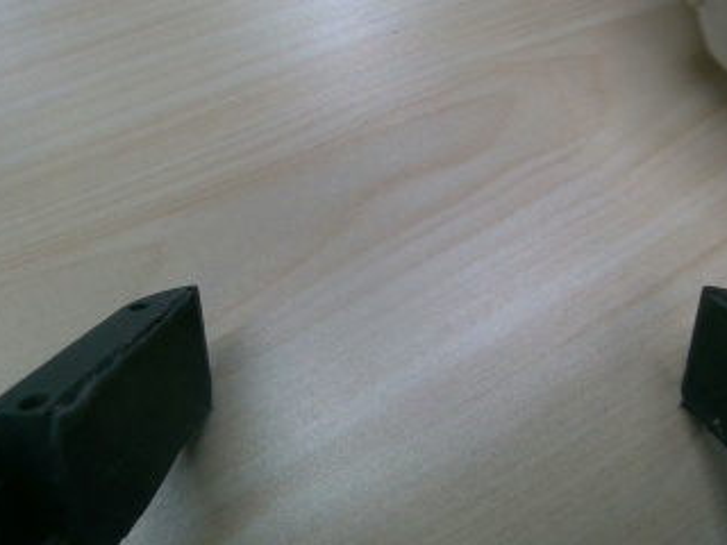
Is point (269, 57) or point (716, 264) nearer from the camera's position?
point (716, 264)

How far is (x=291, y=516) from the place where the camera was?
0.090 m

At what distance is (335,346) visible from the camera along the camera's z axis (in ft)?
0.341

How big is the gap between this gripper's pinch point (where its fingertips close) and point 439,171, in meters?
0.035

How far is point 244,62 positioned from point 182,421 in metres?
0.107

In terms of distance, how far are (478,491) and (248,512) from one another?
1.65 inches

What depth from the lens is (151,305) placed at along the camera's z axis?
0.078 metres

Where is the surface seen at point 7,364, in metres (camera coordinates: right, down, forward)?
(-0.074, 0.019, 0.107)

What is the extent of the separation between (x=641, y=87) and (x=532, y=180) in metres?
0.048

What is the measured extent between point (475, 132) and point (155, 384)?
9.7cm

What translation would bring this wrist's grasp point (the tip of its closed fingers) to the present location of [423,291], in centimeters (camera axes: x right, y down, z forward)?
(-0.4, -0.3, -0.4)

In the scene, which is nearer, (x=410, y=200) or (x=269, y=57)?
(x=410, y=200)

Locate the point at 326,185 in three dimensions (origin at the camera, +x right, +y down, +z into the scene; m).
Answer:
(-0.009, -0.022, 0.123)

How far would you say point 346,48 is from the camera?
0.146 m

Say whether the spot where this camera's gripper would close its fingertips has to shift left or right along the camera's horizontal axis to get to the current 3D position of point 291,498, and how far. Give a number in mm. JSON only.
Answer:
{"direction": "left", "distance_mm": 30}

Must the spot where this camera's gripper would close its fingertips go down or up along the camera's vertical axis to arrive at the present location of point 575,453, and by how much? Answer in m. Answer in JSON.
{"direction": "down", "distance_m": 0.027}

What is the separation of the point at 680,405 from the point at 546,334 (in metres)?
0.029

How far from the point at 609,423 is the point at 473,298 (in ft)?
0.119

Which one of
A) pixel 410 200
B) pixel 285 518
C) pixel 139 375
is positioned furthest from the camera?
pixel 410 200

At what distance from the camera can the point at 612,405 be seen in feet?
0.309

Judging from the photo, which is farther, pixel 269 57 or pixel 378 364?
pixel 269 57

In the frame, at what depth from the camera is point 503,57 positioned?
0.140m

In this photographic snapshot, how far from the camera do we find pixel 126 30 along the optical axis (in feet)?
0.508

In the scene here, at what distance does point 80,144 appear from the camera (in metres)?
0.134

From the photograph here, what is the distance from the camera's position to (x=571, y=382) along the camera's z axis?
0.097 metres

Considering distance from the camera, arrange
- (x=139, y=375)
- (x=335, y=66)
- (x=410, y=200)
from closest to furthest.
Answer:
(x=139, y=375) → (x=410, y=200) → (x=335, y=66)

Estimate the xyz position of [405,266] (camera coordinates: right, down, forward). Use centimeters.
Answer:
(1.0, -0.1, 11.1)
